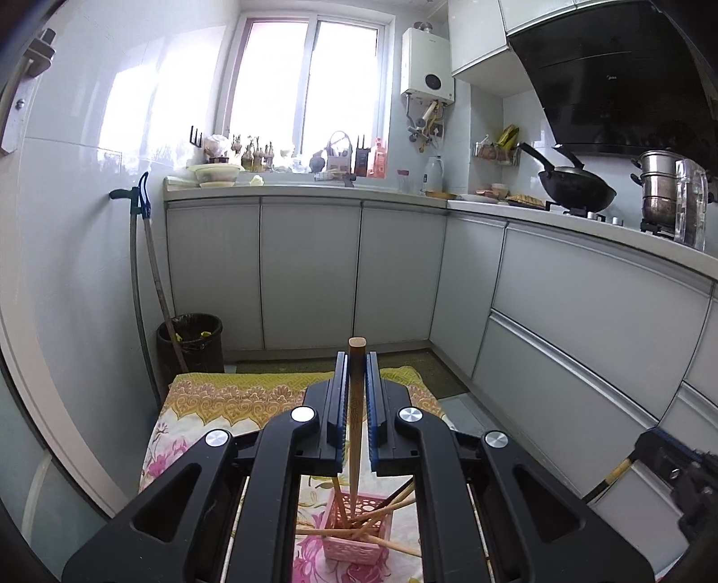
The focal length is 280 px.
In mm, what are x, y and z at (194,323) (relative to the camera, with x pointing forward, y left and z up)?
(955, 653, -118)

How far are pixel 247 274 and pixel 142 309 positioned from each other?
0.452m

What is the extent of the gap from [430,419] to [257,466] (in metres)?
0.052

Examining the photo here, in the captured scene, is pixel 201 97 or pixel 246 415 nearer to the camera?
pixel 246 415

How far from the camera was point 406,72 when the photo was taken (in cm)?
128.4

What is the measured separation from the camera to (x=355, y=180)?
4.992 ft

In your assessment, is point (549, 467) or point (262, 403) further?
point (549, 467)

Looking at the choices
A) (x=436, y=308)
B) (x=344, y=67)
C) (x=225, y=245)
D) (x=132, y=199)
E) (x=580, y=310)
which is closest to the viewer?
(x=132, y=199)

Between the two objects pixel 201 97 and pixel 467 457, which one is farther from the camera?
pixel 201 97

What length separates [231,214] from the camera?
3.119ft

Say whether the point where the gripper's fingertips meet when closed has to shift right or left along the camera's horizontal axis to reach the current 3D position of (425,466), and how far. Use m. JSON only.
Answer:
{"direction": "right", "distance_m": 0.017}

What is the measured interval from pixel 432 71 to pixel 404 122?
409 mm

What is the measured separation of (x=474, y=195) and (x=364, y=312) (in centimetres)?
91.8

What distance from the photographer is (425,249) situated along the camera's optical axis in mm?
1217

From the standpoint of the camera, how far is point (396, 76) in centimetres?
138.8

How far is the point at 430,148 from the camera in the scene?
5.190ft

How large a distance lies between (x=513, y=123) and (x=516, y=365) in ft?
4.692

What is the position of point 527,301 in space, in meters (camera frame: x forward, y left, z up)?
(0.762, -0.533, -0.026)

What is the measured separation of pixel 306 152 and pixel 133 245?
132.0cm

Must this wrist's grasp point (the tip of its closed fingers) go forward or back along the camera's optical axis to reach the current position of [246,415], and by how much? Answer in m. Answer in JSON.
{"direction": "forward", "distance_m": 0.356}

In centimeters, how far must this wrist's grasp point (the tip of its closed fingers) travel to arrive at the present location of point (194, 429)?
48.5

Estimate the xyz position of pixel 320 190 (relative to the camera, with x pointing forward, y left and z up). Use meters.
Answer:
(1.004, 0.150, 0.393)

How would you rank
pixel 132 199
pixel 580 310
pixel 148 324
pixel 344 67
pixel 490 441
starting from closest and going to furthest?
1. pixel 490 441
2. pixel 132 199
3. pixel 580 310
4. pixel 148 324
5. pixel 344 67

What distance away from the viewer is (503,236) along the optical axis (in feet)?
2.811

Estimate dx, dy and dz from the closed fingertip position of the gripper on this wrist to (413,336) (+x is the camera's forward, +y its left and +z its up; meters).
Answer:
(1.237, -0.273, -0.182)

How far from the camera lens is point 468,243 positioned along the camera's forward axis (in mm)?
1053

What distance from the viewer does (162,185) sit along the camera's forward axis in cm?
80.6
